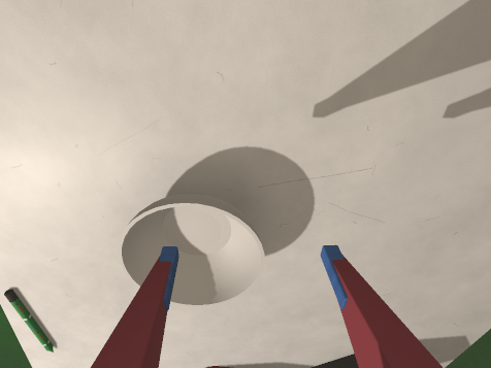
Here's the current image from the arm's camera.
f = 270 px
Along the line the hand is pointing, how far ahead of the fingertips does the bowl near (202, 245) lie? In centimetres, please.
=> 8.4 centimetres
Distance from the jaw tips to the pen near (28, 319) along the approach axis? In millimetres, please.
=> 81 millimetres
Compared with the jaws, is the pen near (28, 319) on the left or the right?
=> left
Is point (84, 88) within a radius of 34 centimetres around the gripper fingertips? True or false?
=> true
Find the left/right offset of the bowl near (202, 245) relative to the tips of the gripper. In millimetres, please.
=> 36 millimetres left
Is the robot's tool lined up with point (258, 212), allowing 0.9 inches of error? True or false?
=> false
